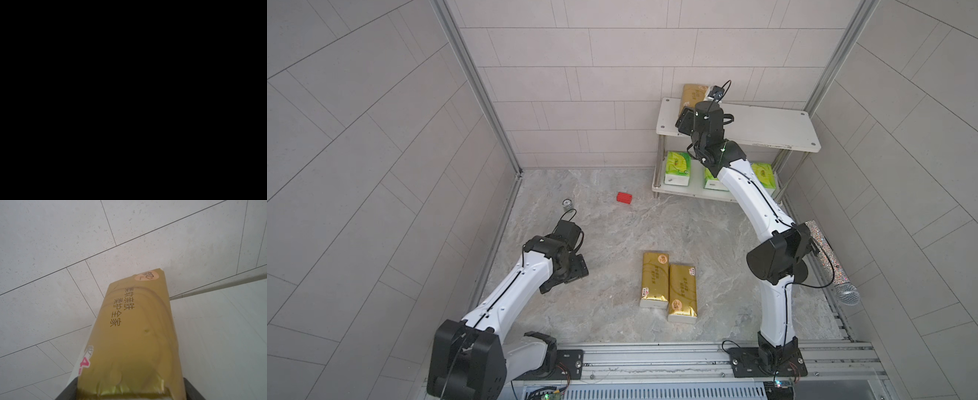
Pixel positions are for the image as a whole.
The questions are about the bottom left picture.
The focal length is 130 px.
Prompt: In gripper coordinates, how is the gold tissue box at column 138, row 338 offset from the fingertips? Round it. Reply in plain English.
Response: To get to the gold tissue box at column 138, row 338: 0.01m right, 0.03m up and 0.01m forward.

